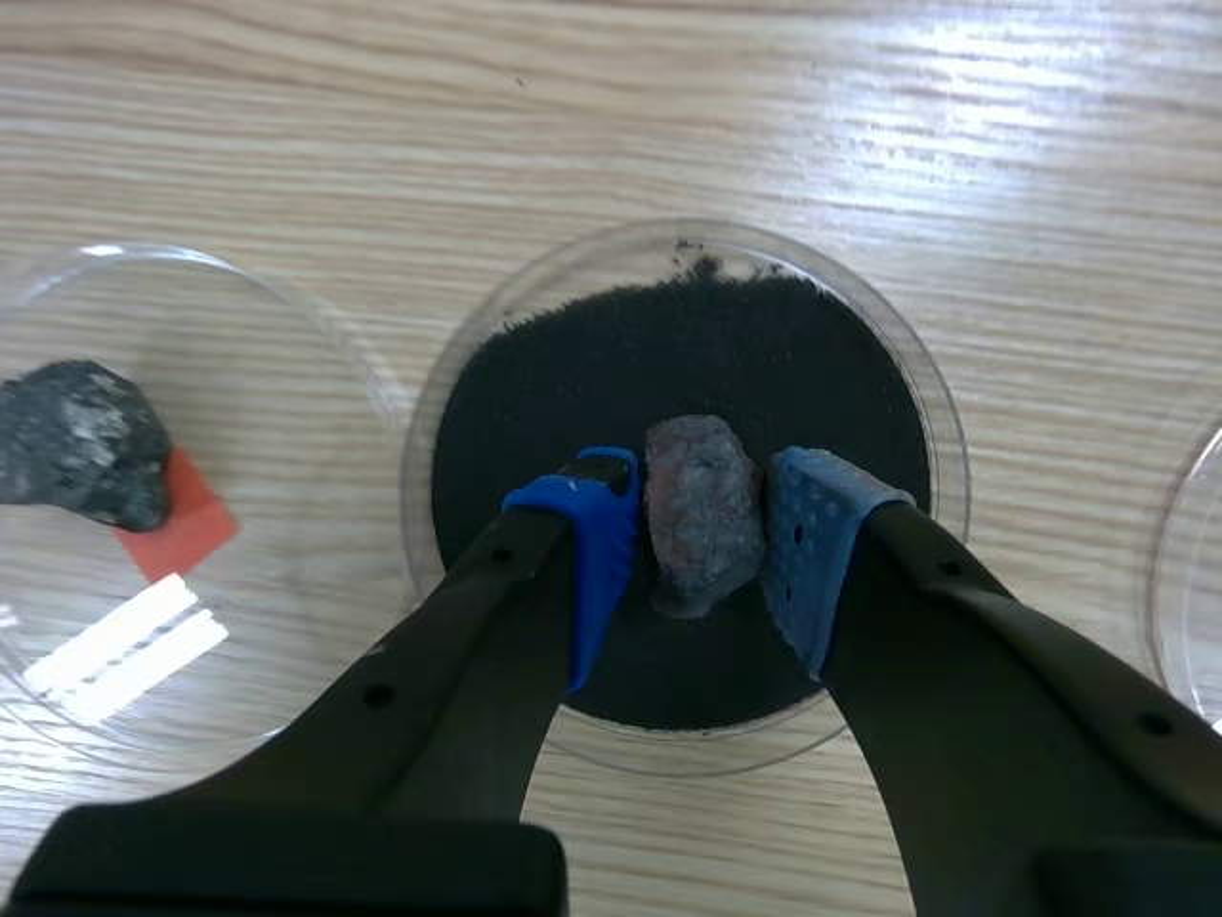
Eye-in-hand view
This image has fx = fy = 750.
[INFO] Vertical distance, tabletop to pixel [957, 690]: 5.0 cm
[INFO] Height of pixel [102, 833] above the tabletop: 9.1 cm
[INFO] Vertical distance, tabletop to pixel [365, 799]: 7.9 cm
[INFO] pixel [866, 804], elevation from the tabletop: 0.0 cm
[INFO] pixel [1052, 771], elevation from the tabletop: 6.6 cm
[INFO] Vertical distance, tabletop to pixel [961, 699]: 5.1 cm
